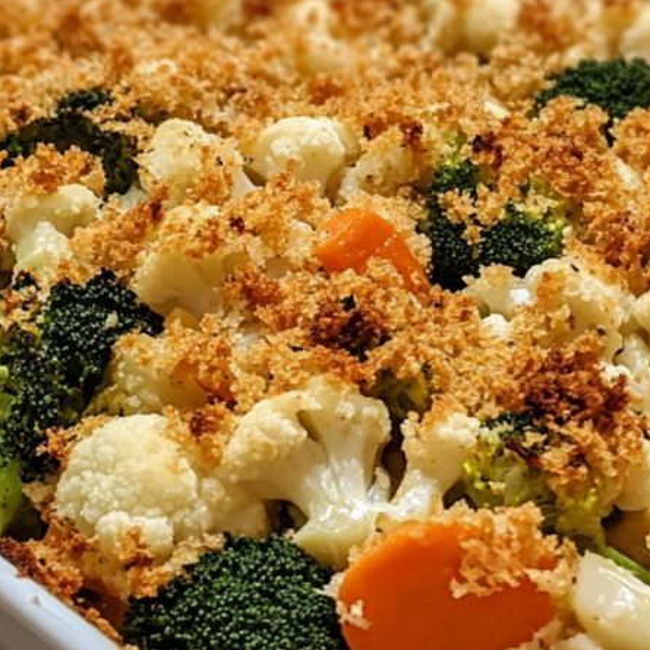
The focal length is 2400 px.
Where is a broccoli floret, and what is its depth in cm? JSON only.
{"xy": [28, 382], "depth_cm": 44.6}
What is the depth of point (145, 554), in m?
0.42
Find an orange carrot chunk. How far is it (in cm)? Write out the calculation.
Pixel: (434, 609)
Opposite edges: (341, 583), (532, 634)
Span in the image = √((532 − 341)² + (634 − 583)²) = 198 px
Real span ≈ 3.4 cm
Distance = focal length × real span ÷ span in the image = 2400 × 3.4 ÷ 198 = 41.2 cm
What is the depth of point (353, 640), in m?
0.41
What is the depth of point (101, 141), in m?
0.49
